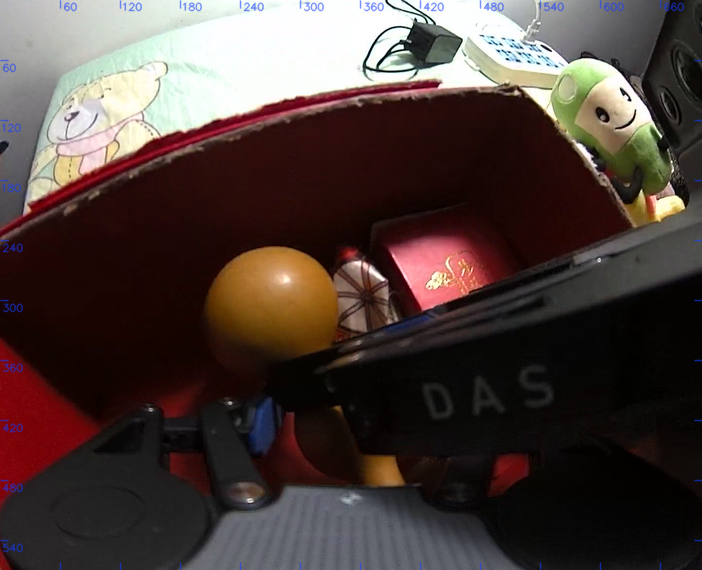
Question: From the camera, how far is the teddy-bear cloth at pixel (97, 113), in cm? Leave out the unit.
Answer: 29.5

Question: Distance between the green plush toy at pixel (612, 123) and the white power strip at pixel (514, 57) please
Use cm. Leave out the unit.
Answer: 24.3

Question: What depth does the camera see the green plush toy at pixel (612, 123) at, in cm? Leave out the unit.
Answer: 21.3

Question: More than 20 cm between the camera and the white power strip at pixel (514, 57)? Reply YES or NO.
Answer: YES.

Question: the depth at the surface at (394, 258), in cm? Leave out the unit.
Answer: 20.5

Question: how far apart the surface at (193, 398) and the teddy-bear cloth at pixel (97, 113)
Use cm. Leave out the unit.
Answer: 33.1

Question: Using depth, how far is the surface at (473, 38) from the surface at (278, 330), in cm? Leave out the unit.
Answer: 47.7

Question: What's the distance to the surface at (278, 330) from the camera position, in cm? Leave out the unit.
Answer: 12.4

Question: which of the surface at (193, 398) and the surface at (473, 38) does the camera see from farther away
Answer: surface at (473, 38)

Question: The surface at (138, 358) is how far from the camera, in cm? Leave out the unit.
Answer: 20.1

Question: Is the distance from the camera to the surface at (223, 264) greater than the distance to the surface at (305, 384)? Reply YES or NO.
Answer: YES.

